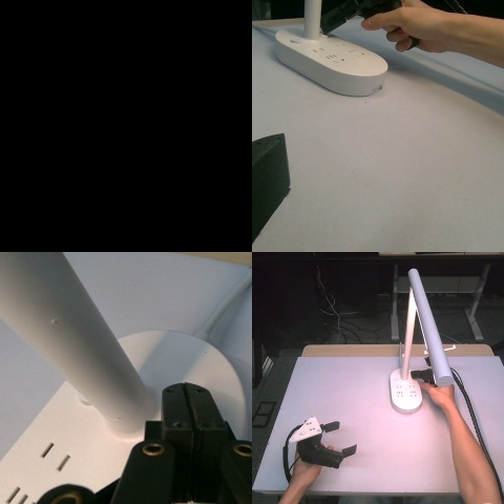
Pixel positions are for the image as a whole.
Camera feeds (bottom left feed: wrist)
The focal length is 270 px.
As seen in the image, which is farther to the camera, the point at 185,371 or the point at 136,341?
the point at 136,341

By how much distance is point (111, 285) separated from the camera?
0.241 m

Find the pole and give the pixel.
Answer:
(48, 316)

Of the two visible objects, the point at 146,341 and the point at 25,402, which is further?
the point at 25,402

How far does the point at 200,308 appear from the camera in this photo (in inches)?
7.36

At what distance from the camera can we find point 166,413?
7.9 cm

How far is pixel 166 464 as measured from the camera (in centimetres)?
6.0

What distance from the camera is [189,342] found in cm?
13.8

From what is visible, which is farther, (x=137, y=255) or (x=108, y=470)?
(x=137, y=255)

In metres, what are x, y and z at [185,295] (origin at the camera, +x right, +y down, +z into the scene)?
(0.045, -0.062, 0.200)

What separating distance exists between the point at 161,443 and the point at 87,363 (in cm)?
3.3

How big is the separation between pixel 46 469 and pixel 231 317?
0.141 meters

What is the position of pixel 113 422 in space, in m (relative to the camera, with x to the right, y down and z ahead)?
(-0.005, 0.019, 0.114)

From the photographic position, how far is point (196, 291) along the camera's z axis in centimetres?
19.8

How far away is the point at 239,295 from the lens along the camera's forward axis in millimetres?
179

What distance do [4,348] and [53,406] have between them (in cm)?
12.8

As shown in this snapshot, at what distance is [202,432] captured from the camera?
0.068 metres
